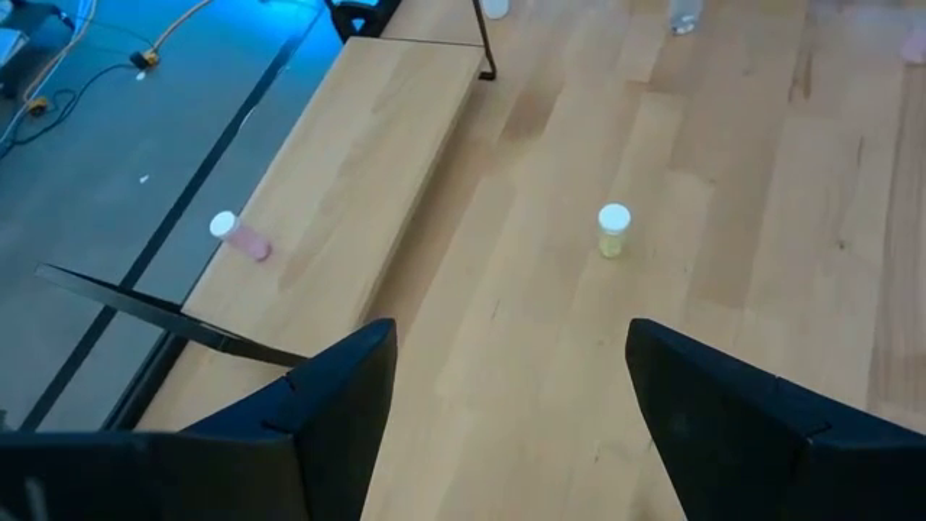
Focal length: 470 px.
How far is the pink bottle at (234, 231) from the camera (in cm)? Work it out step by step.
True size ≈ 6.5 cm
Edge pixels: (213, 217), (269, 253)
Size in the image = √((269 − 213)² + (253 − 217)²) = 67 px
Distance from the camera = focal length × true size ÷ size in the image = 470 × 6.5 ÷ 67 = 45.6 cm
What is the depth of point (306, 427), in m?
0.062
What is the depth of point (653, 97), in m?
0.528
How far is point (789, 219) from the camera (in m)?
0.434
